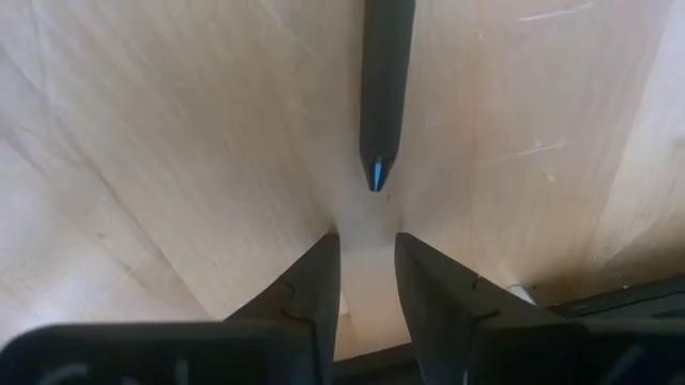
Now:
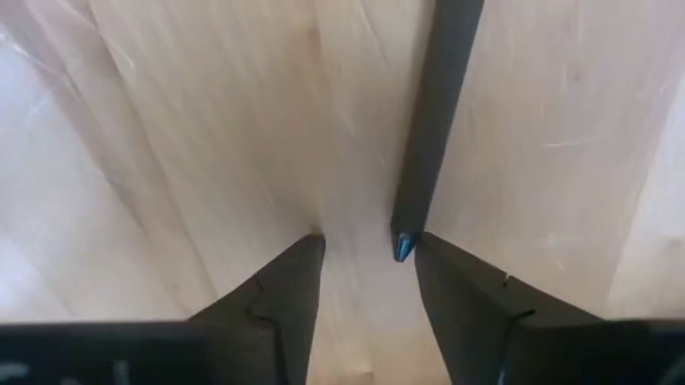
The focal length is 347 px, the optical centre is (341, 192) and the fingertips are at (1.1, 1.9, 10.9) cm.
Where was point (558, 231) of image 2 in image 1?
[546, 136]
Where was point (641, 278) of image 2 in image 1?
[642, 187]
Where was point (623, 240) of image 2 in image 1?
[625, 136]
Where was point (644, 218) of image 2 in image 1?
[648, 109]
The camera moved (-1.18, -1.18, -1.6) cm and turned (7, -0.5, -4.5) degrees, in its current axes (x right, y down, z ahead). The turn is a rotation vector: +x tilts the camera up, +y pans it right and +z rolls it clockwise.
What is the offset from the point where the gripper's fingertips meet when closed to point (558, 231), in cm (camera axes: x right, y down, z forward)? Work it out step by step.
Match in image 1: (546, 136)
Lens distortion: small
Corrected for the turn = (546, 136) rotated by (-7, 0.5, 4.5) degrees = (550, 195)
Parallax in y = 195 - 231 = -36 px
Pixels from centre = 195 - 192 = 3 px
Depth = (focal length * move down - pixels from centre * move ahead) / parallax = (347 * (-1.18) - 3 * (-1.6)) / (-36) = (-409.46 - (-4.8)) / (-36) = -404.66 / (-36) = 11.2 cm
Right of the camera = (x - centre x) * depth / focal length = (558 - 341) * 11.2 / 347 = 7.0 cm
Down from the camera = (y - centre y) * depth / focal length = (231 - 192) * 11.2 / 347 = 1.3 cm
Offset = (right, down, depth) - fingertips = (7.0, 1.3, 11.2) - (1.1, 1.9, 10.9) = (5.9, -0.6, 0.3) cm
Is that point where the fingertips would close? no
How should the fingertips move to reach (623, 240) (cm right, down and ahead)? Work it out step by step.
Match in image 1: (625, 136)
Lens distortion: small
Corrected for the turn = (625, 136) rotated by (-7, 0.5, 4.5) degrees = (630, 201)
Parallax in y = 201 - 240 = -39 px
Pixels from centre = 201 - 192 = 9 px
Depth = (focal length * move down - pixels from centre * move ahead) / parallax = (347 * (-1.18) - 9 * (-1.6)) / (-39) = (-409.46 - (-14.4)) / (-39) = -395.06 / (-39) = 10.1 cm
Right of the camera = (x - centre x) * depth / focal length = (623 - 341) * 10.1 / 347 = 8.2 cm
Down from the camera = (y - centre y) * depth / focal length = (240 - 192) * 10.1 / 347 = 1.4 cm
Offset = (right, down, depth) - fingertips = (8.2, 1.4, 10.1) - (1.1, 1.9, 10.9) = (7.1, -0.5, -0.8) cm
Is that point where the fingertips would close? no
